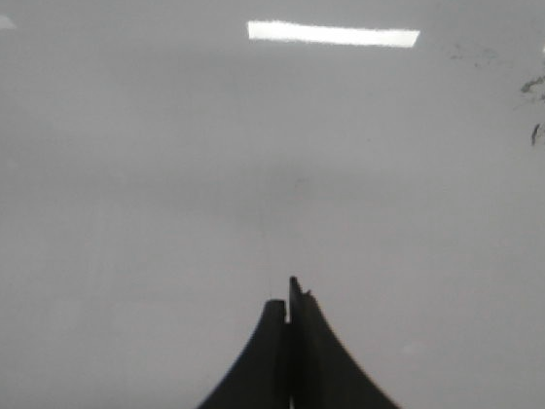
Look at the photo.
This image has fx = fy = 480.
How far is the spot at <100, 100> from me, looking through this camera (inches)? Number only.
12.6
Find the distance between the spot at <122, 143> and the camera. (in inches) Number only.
12.9
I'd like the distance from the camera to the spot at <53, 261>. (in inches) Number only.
14.1
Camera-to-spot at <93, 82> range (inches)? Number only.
12.5
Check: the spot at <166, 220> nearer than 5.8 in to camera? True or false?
false
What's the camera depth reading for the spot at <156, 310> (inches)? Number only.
14.5
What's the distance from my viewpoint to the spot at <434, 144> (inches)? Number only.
12.5
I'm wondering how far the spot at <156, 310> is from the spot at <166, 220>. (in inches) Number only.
2.9
